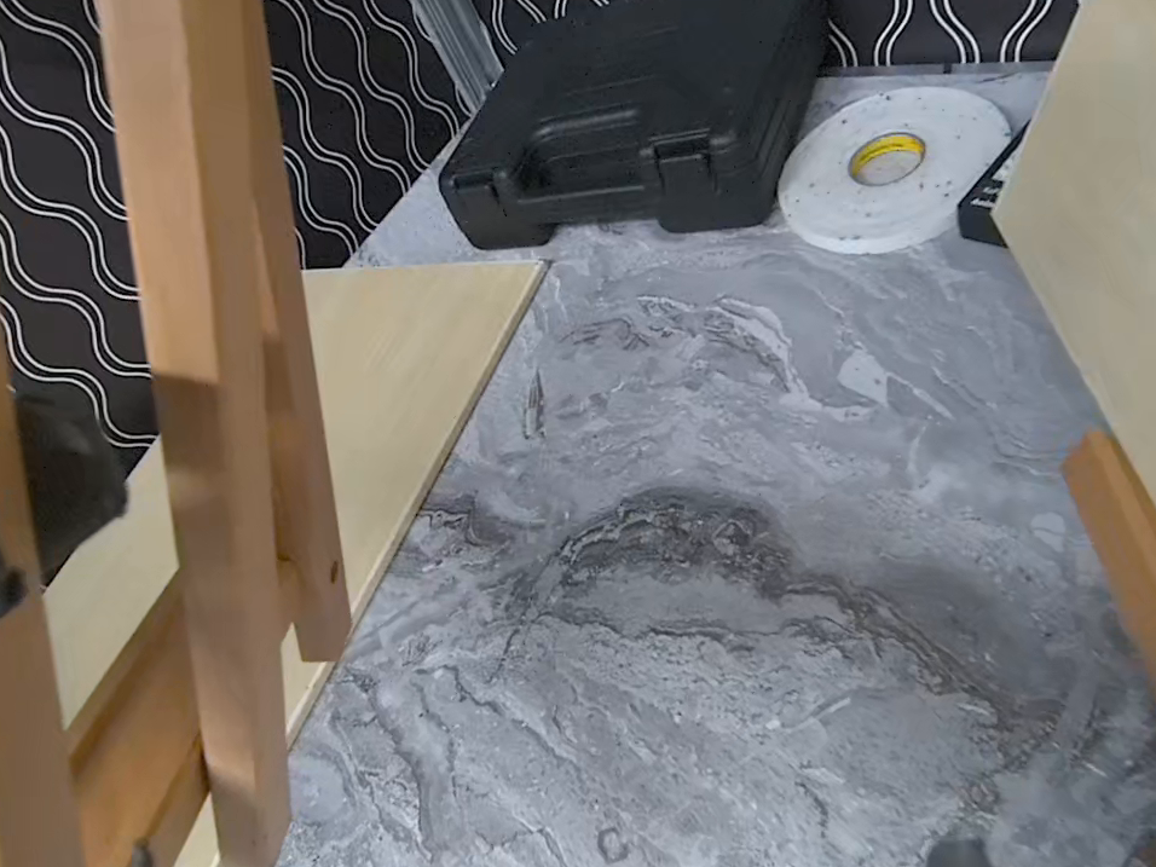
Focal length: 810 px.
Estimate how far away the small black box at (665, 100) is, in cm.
55.2
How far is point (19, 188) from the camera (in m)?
0.57
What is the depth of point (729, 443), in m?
0.41
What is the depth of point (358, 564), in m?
0.47
